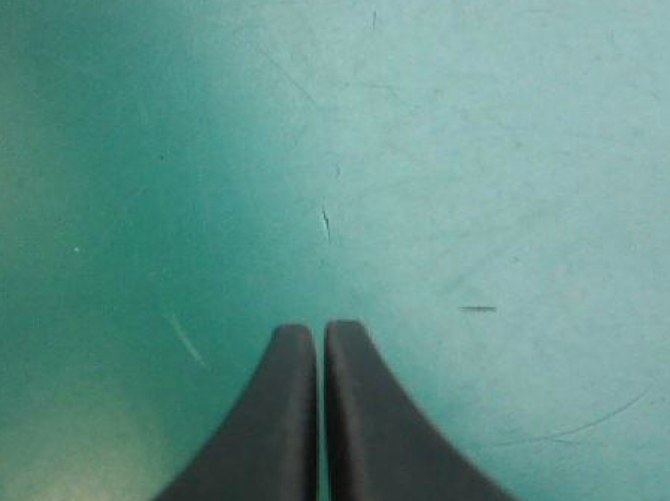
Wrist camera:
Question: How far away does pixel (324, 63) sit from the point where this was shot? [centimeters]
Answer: I'd say 23.8 cm.

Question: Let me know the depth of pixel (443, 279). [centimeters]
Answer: It's about 22.1 cm away.

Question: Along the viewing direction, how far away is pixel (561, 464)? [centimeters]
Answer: Pixel (561, 464) sits about 21.0 cm away.

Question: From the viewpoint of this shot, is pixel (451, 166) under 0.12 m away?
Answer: nope

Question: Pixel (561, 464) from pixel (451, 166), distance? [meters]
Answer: 0.089 m

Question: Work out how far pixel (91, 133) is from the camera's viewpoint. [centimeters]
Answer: It's about 24.0 cm away.

